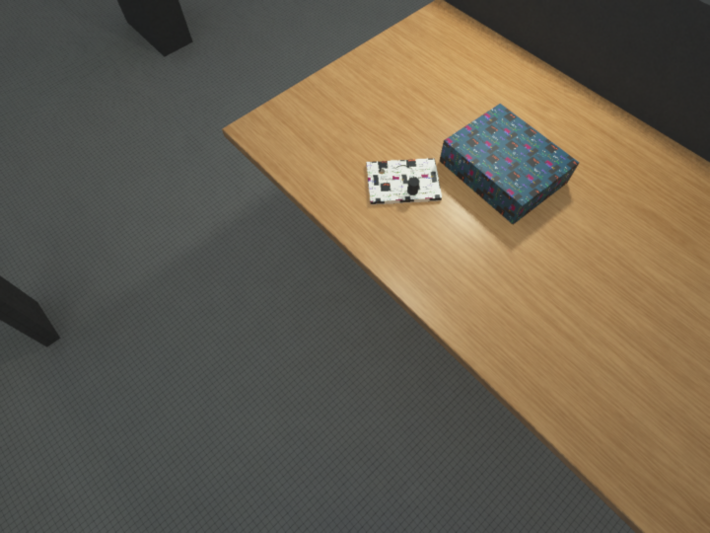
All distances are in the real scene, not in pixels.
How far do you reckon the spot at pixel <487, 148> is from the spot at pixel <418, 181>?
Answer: 184 mm.
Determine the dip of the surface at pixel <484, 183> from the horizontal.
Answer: 89 deg.
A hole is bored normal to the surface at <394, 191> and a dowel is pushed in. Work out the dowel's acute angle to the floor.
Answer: 90 deg.
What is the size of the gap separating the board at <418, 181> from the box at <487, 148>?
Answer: 13 mm.
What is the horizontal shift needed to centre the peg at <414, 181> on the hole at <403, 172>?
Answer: 60 mm.
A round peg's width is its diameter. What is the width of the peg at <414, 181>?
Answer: 27 mm.
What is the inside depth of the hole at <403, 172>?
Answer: 4 mm.
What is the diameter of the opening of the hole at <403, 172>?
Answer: 50 mm.
